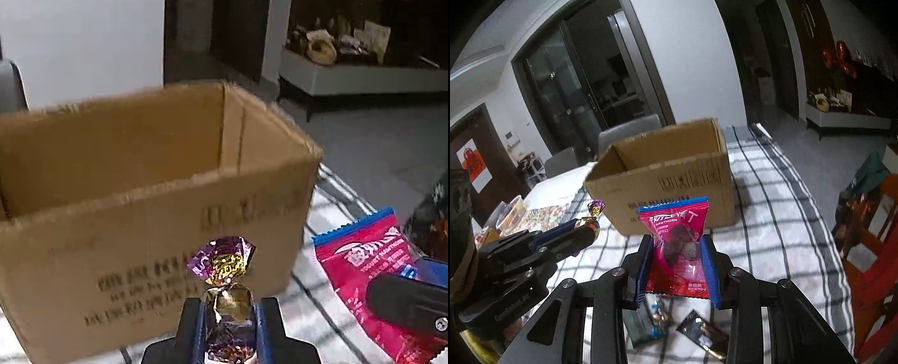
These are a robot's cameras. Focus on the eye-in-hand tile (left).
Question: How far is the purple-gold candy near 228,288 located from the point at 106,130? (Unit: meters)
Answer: 0.244 m

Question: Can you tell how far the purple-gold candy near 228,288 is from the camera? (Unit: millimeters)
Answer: 124 mm

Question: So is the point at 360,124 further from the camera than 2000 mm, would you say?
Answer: yes

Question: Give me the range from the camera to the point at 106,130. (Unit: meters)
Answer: 0.330 m

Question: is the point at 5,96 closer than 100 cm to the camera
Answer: yes

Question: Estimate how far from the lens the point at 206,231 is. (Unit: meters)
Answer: 0.246 m

